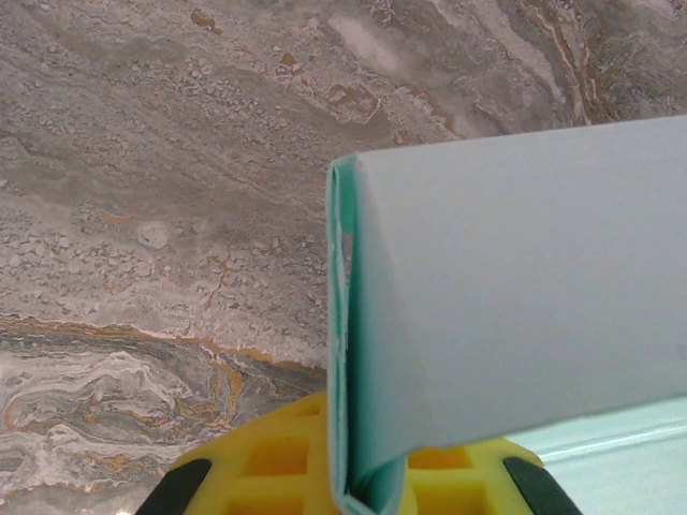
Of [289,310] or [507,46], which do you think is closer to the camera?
[289,310]

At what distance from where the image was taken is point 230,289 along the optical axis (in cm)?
16.2

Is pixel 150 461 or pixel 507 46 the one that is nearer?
pixel 150 461

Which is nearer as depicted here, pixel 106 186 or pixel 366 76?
pixel 106 186

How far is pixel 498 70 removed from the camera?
19.2 cm

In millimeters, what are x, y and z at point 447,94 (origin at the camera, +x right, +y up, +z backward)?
(43, 72, -186)

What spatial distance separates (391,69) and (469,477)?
16.4 cm

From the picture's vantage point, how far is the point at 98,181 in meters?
0.149

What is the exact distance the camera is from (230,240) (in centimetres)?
16.2

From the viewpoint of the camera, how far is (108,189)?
150 millimetres

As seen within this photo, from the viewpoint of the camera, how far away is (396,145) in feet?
0.589

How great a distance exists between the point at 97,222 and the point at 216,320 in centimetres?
5.5

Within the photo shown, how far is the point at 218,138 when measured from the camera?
16.0 centimetres

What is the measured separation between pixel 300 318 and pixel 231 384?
0.120 ft

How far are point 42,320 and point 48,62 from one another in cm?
9.0

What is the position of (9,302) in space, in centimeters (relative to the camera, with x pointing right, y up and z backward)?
(-11.6, -1.5, -14.3)

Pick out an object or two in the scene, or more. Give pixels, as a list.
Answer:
- paper box (516, 280)

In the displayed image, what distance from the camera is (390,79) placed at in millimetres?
178
